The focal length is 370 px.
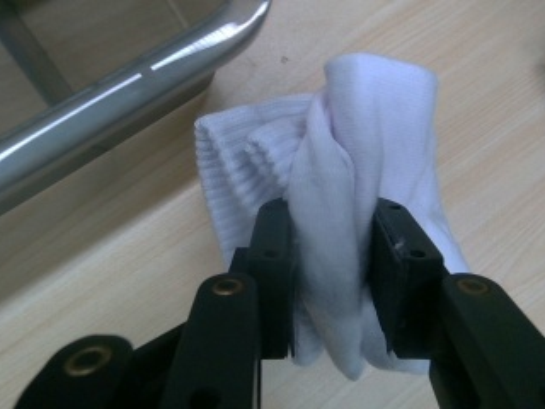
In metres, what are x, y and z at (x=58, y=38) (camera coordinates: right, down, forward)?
(-0.085, -0.066, 0.151)

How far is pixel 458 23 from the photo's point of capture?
0.186 m

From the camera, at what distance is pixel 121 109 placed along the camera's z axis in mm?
81

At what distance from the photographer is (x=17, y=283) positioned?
0.153m

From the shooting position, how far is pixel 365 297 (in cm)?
9.7

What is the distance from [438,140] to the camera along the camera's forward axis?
186mm

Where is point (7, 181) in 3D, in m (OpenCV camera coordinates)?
(-0.054, -0.005, 0.078)

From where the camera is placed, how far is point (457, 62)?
0.187m

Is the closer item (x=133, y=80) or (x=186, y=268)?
(x=133, y=80)

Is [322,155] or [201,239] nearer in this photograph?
[322,155]

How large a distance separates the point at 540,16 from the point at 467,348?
0.224 m

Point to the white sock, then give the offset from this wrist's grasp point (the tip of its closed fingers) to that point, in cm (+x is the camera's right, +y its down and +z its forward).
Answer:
[343,154], offset (0.1, -2.0, -1.9)

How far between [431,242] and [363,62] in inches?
1.89

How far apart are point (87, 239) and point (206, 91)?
8.0 cm

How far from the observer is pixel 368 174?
93 mm

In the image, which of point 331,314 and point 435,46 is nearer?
point 331,314

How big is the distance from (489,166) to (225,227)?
15.0cm

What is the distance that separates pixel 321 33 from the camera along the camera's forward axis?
0.172 m
